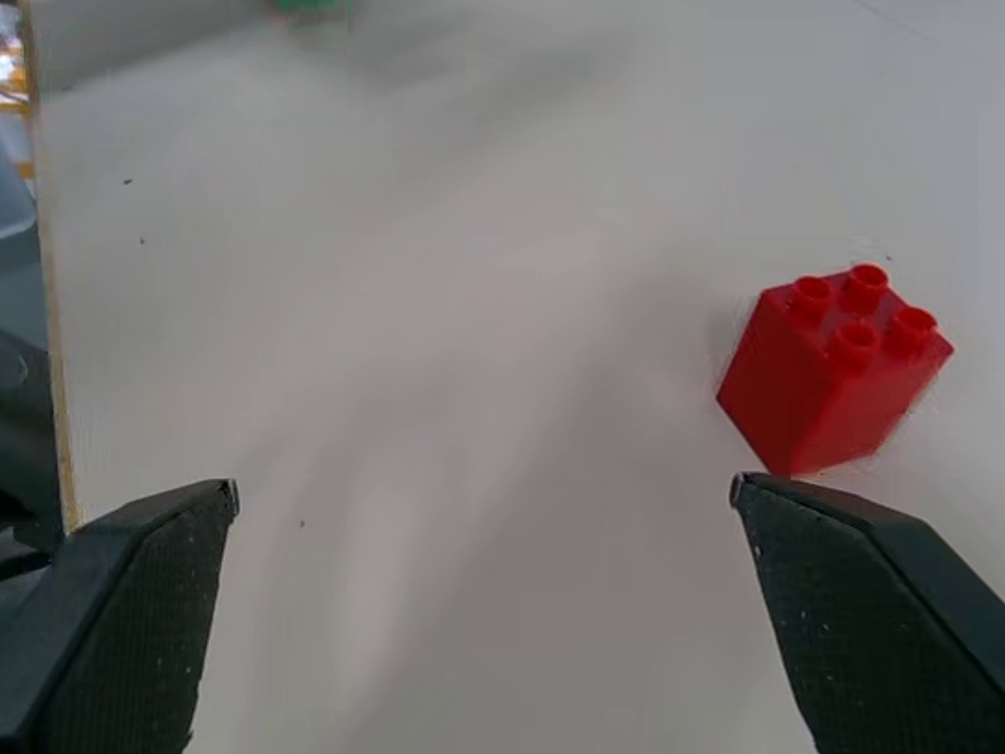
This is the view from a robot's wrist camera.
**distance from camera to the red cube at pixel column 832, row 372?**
~15.8 centimeters.

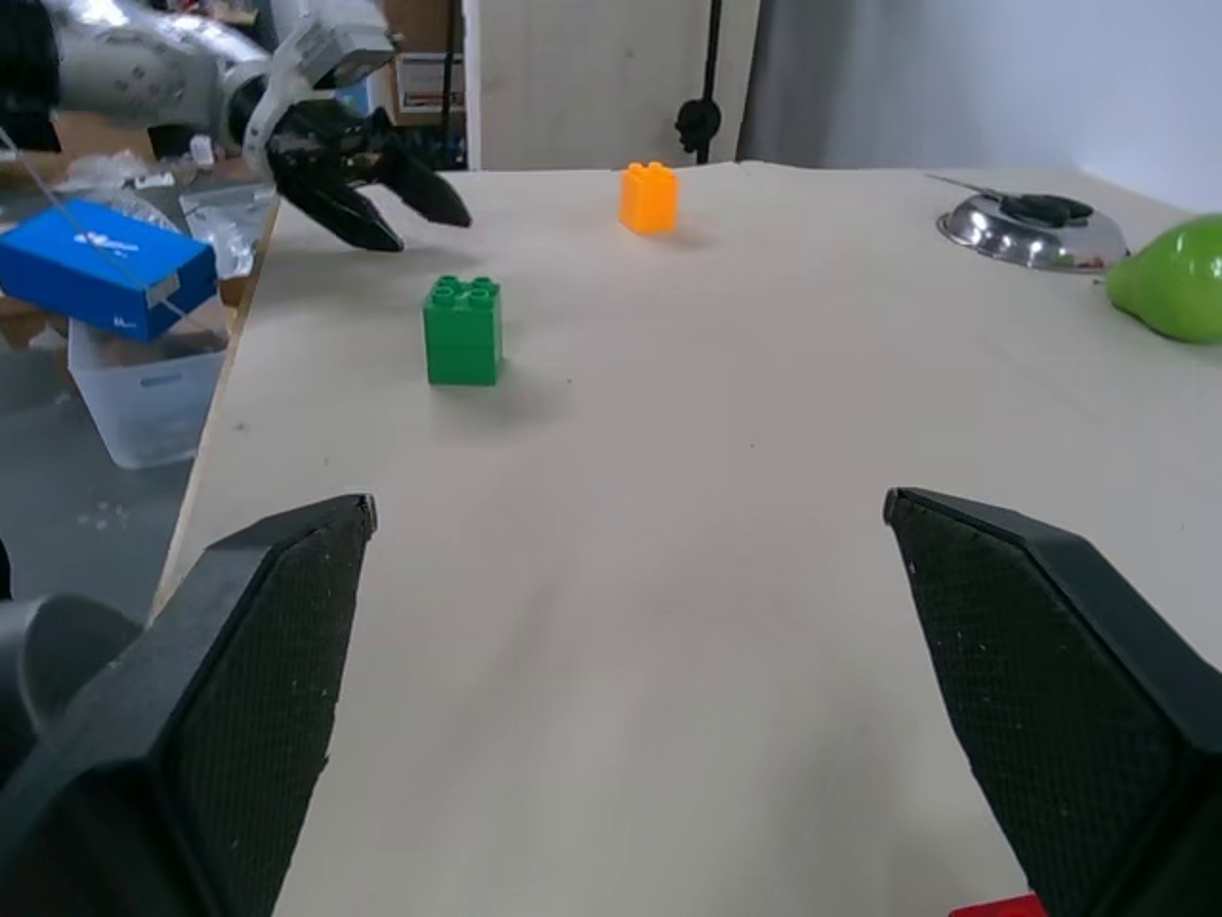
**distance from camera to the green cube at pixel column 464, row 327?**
~33.3 centimeters.

